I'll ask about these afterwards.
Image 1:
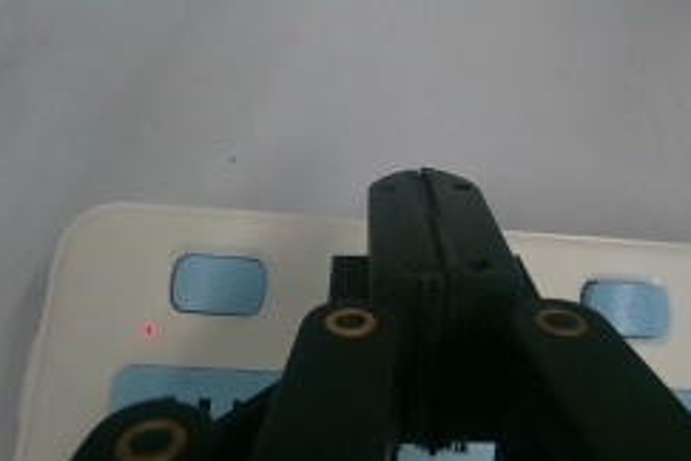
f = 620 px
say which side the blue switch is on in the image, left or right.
left
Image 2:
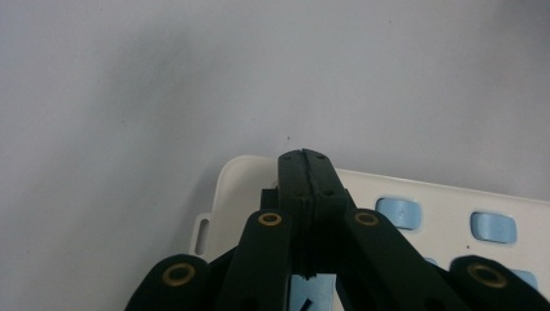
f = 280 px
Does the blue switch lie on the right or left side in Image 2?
right
